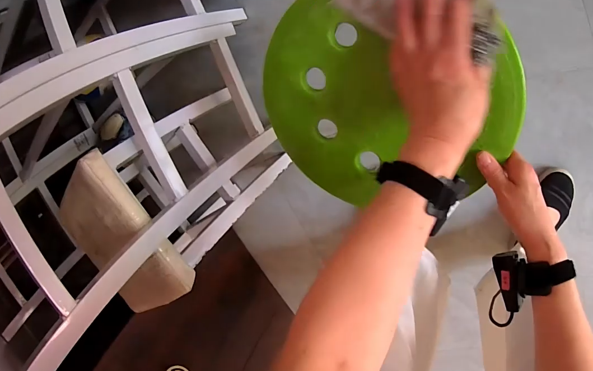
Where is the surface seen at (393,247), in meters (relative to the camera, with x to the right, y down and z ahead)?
(0.078, 0.050, 0.268)

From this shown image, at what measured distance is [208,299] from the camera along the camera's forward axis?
34.33 inches

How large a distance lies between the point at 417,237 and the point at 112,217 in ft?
1.520

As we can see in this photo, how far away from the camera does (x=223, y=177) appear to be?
62.8cm

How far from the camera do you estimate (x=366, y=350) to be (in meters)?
0.253

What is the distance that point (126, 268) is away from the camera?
407 millimetres

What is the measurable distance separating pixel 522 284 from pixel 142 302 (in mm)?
653

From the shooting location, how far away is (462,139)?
10.83 inches

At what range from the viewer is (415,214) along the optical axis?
0.271 m

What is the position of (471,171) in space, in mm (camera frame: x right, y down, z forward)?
(202, -22, 366)

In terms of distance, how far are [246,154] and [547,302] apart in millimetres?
567

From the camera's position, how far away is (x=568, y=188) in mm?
546

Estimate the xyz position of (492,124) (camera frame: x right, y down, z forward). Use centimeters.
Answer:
(20.4, -7.3, 32.4)

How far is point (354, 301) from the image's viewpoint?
0.838ft

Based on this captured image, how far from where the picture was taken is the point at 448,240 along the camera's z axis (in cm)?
81.0

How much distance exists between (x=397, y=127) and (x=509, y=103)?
0.132 m
